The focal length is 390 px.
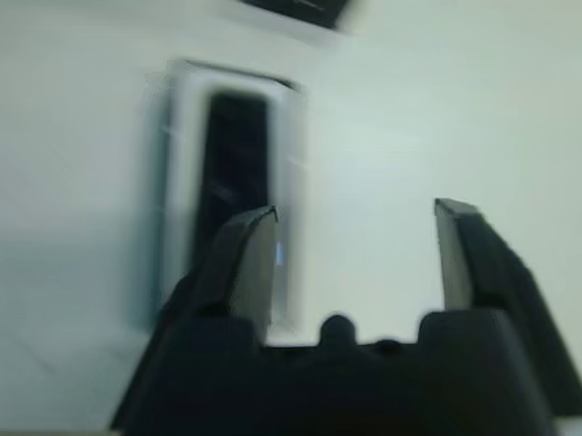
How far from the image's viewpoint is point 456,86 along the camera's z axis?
23.9 centimetres

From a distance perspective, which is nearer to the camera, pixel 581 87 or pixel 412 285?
pixel 412 285

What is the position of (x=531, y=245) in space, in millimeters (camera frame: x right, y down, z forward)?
(160, 18, 237)

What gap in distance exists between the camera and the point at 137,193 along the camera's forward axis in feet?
0.557

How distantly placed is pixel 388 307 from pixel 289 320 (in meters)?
0.054

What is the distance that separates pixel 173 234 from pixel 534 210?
22.7 centimetres

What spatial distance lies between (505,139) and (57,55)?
0.249 meters

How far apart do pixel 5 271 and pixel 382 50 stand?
0.207 metres

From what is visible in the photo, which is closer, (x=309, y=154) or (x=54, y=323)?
(x=54, y=323)

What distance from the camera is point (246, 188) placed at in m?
0.166

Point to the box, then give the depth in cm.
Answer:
[181, 199], 16.4 cm

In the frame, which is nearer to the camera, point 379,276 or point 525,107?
point 379,276

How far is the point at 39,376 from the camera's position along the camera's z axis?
0.148m

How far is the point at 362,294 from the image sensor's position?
19.3 centimetres

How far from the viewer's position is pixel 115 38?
0.180 metres

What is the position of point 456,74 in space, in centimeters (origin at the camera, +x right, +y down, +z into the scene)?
(10.7, -9.3, 24.1)

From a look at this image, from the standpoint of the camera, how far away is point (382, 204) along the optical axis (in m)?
0.206

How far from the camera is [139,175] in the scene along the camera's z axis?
0.171 m
